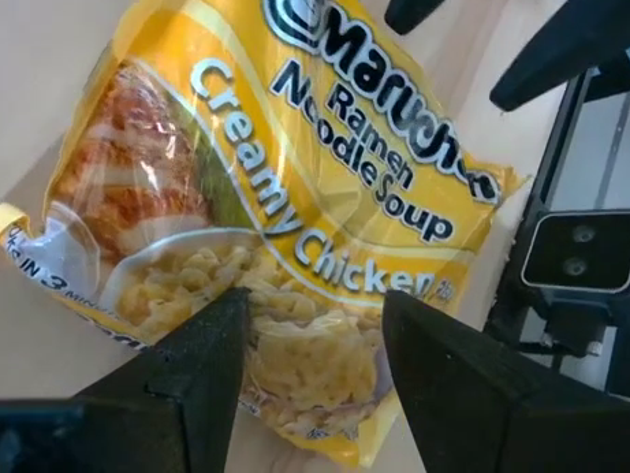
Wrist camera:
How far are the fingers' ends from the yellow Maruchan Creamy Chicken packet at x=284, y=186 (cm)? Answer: 3.1
